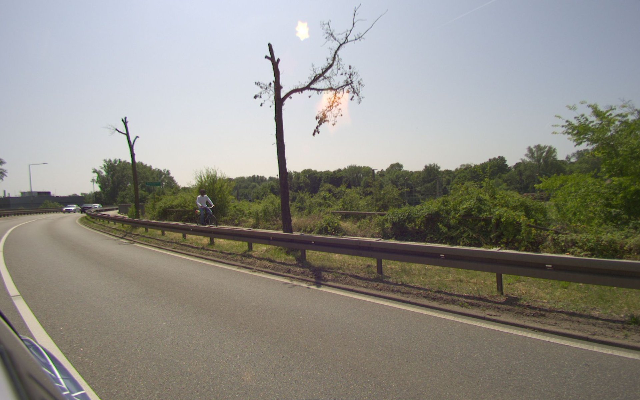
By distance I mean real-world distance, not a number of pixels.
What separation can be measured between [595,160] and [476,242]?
6070mm

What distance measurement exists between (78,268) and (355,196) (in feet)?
29.6

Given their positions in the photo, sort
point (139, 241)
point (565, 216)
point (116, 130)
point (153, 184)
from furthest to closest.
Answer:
1. point (153, 184)
2. point (116, 130)
3. point (139, 241)
4. point (565, 216)

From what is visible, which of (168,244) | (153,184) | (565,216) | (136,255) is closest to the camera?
(565,216)

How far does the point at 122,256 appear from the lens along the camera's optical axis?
9777mm

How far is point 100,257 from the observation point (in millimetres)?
9553

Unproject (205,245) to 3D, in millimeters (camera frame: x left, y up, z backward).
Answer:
(3404, -1398, -10339)

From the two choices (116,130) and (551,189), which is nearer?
(551,189)

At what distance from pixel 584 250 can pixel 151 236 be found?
535 inches

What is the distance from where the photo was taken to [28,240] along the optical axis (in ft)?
47.6

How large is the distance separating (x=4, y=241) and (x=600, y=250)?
66.8 ft

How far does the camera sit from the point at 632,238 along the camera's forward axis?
23.1 ft

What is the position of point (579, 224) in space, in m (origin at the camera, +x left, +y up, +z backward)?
(-6.40, -0.60, -8.03)

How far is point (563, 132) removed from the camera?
9257mm

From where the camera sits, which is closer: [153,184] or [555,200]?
[555,200]

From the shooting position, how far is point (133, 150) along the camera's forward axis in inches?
656

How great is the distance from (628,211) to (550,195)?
65.3 inches

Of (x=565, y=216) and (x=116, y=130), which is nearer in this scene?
(x=565, y=216)

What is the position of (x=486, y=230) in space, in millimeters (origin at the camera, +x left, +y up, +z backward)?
(-4332, -776, -8424)

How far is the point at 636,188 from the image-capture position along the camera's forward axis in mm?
7674

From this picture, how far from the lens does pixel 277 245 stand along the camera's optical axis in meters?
7.39

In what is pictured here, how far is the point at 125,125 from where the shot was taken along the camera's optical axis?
54.0 feet

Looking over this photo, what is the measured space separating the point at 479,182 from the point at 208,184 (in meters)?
13.6
